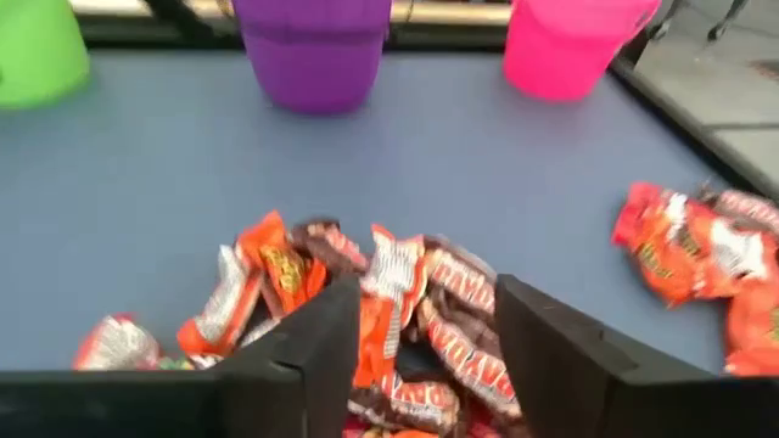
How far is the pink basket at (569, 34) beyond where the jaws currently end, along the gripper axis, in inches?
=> roughly 12.9 in
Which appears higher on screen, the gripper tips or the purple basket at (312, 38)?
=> the purple basket at (312, 38)
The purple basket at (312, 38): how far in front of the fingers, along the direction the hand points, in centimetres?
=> roughly 23.5 cm
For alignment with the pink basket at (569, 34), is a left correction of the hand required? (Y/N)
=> N
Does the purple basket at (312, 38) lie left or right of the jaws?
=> left
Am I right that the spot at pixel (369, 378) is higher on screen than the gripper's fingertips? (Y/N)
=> N
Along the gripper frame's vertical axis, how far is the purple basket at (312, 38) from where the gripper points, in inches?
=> up by 3.2 in
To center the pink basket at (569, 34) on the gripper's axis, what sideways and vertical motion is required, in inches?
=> right by 6.4 in, up by 3.7 in
